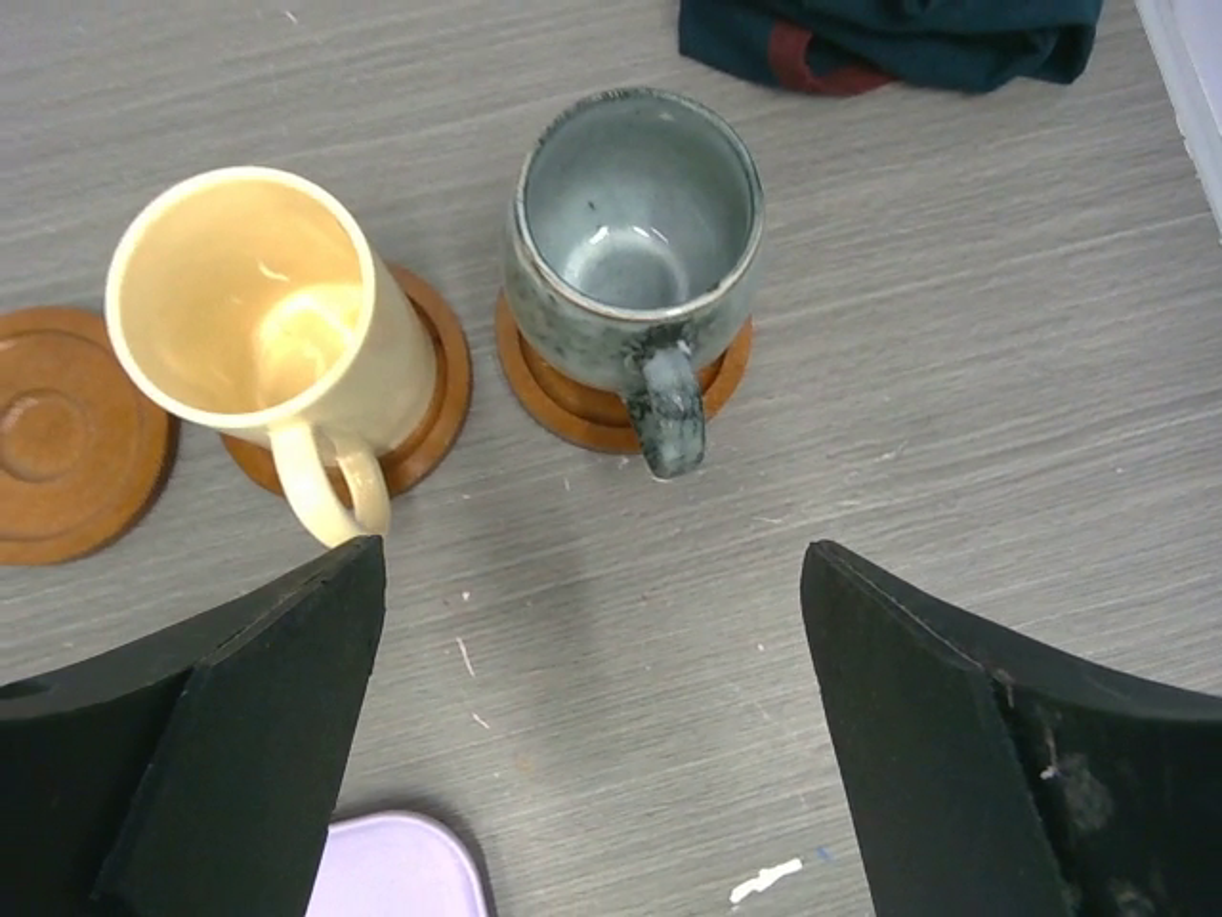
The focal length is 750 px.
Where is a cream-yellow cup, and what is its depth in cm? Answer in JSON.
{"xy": [256, 314], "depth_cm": 29.7}
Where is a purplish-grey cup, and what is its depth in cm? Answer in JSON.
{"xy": [638, 199], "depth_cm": 30.4}
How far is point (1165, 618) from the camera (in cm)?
31.6
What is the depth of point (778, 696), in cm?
30.9
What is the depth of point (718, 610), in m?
0.313
